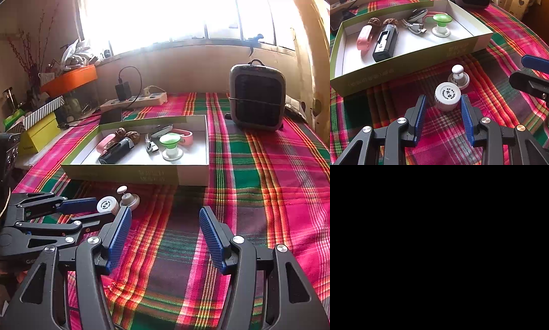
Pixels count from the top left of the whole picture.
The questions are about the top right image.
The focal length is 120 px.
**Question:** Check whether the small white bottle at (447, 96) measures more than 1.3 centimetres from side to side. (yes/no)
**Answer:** yes

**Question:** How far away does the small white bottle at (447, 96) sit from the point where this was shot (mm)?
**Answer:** 114 millimetres

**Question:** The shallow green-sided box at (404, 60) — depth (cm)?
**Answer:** 12.4 centimetres

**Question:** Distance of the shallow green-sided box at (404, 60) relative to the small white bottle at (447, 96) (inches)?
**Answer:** 2.3 inches

